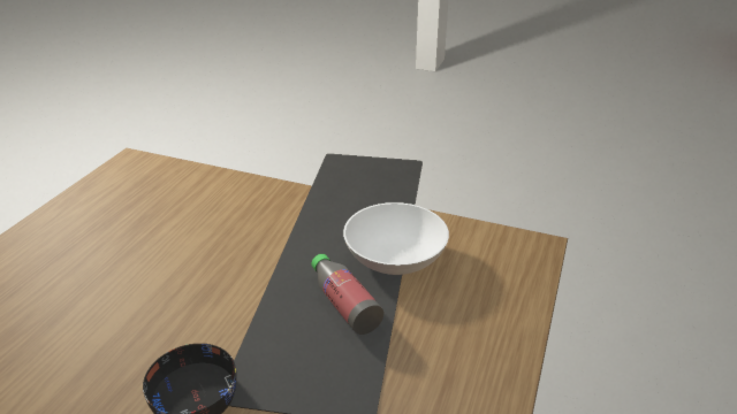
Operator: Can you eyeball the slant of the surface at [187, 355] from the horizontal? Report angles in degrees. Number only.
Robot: 80
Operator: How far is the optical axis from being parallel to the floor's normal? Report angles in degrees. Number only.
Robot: 56
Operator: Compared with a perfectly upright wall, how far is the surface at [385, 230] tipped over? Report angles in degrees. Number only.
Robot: 50
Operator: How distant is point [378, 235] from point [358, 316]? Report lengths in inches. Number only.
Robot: 10
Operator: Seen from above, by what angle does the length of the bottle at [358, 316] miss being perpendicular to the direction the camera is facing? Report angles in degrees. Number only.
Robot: 59
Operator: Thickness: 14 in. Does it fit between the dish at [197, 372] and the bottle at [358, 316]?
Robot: no
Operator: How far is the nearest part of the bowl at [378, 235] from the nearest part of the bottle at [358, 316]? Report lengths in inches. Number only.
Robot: 1
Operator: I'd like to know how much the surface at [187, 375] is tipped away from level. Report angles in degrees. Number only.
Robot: 0
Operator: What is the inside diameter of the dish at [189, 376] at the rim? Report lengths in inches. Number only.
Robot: 5
